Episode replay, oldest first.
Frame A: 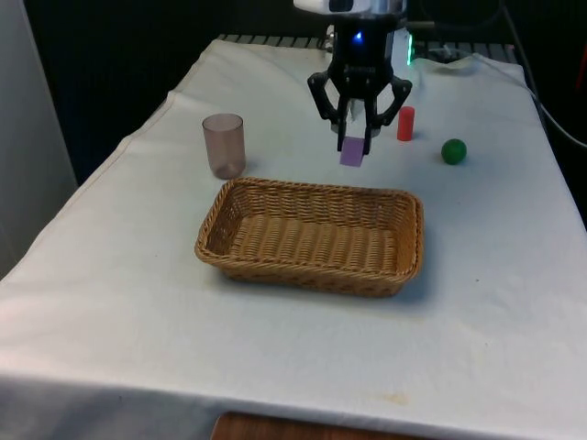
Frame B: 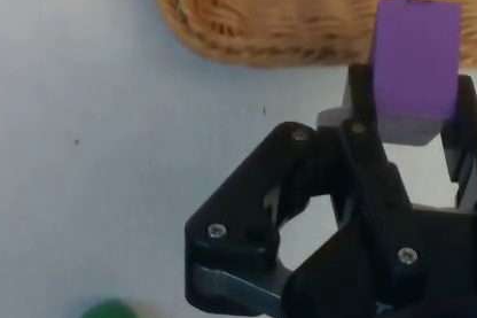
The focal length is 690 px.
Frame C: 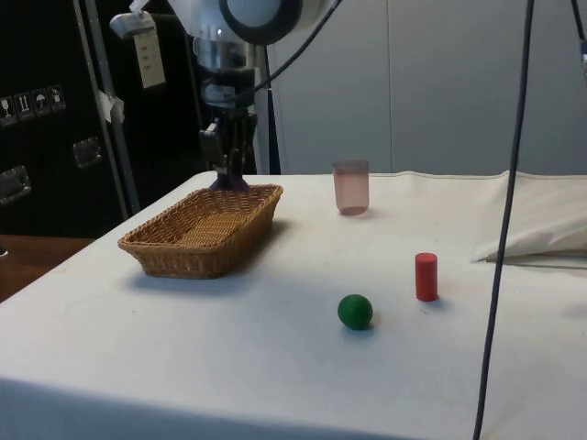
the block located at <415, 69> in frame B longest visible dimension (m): 0.045
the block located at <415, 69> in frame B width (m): 0.026
